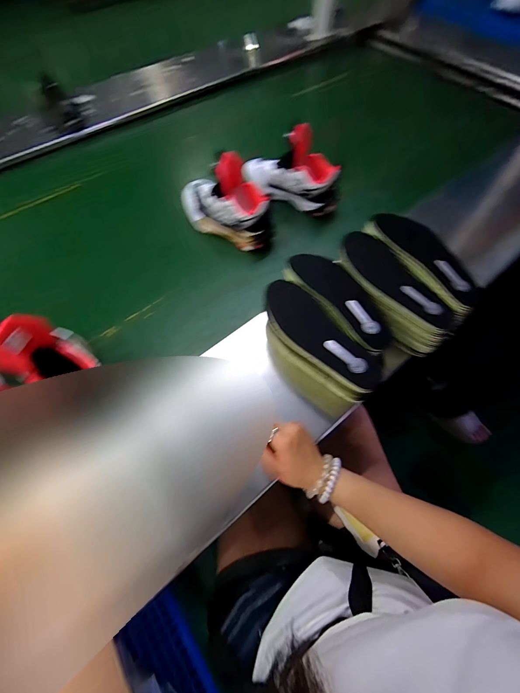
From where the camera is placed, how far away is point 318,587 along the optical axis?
15.57 inches

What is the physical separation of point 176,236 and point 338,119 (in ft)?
2.738

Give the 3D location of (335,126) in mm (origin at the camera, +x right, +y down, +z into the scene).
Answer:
(275, -802, 1095)

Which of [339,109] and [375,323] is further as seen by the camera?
[339,109]

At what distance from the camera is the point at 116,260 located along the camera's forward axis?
2.126ft

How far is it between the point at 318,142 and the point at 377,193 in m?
0.313

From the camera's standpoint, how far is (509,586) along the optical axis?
0.294 m

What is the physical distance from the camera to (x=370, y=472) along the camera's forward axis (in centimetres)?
59.6

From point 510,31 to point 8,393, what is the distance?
5.204ft

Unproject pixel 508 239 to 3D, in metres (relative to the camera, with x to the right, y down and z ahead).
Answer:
(0.573, -0.246, 0.690)

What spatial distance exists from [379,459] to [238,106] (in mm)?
1495

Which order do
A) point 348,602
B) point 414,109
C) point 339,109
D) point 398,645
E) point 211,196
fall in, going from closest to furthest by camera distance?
1. point 398,645
2. point 348,602
3. point 211,196
4. point 414,109
5. point 339,109

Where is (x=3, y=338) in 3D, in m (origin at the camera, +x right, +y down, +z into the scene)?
(-0.346, -0.010, 0.405)

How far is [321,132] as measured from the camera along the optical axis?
114.3 cm

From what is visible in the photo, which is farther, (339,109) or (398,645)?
(339,109)

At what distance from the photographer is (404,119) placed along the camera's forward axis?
0.954 metres

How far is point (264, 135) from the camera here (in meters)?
1.340

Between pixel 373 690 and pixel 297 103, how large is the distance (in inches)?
60.09

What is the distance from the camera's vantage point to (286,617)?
383 millimetres

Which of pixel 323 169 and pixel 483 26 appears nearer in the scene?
pixel 323 169

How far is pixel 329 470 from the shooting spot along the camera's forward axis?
1.335 feet

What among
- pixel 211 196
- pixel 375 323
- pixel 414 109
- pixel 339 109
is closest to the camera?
pixel 375 323

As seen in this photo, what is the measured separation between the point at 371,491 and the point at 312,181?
23.52 inches
